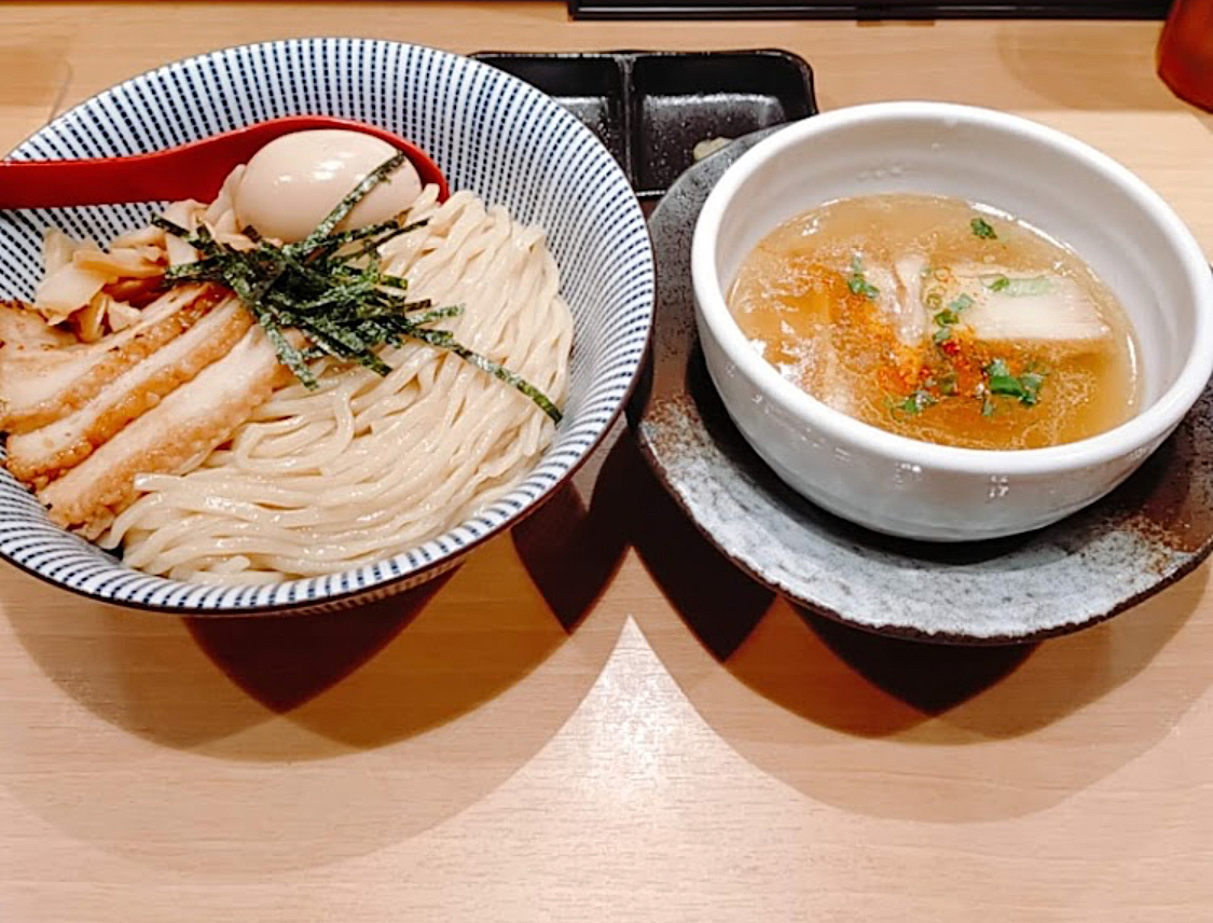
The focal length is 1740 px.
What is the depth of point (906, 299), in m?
0.522
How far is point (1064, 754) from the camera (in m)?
0.493
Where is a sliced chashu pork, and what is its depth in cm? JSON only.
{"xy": [166, 435], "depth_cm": 49.5}
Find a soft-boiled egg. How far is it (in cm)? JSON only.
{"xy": [319, 182], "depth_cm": 53.4}
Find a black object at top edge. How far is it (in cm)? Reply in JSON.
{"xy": [669, 99], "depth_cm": 68.4}
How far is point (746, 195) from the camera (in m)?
0.509
